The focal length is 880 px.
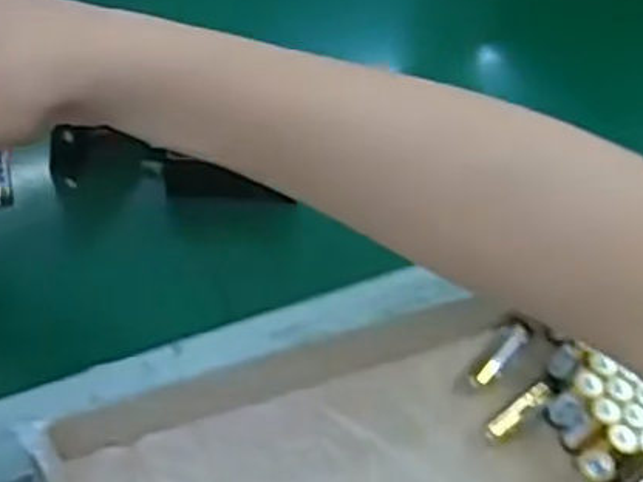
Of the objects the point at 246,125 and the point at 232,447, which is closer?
the point at 246,125

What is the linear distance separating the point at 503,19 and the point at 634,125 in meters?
0.181

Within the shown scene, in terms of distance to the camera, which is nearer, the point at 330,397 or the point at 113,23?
the point at 113,23

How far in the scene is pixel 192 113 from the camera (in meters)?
0.345

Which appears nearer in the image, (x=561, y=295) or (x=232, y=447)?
(x=561, y=295)

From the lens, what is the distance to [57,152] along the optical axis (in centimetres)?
53.5

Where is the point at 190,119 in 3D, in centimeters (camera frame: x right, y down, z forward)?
(-5.2, -4.8, 34.7)

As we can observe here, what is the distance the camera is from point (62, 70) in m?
0.341

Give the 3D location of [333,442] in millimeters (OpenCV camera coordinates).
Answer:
(5, 103, 469)

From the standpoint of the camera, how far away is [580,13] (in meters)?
0.909

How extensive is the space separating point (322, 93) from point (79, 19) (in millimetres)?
100

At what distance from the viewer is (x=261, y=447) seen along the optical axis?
46.3cm

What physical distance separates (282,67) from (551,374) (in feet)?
0.859

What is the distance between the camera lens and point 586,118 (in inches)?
38.11

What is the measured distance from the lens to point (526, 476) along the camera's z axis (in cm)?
47.7

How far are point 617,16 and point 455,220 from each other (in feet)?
2.099

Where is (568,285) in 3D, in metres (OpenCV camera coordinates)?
(0.087, 0.015, 0.328)

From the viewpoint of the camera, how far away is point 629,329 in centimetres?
32.0

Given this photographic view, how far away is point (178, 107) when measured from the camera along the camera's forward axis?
1.130ft

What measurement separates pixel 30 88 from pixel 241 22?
0.485m

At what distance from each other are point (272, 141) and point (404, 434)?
0.201m
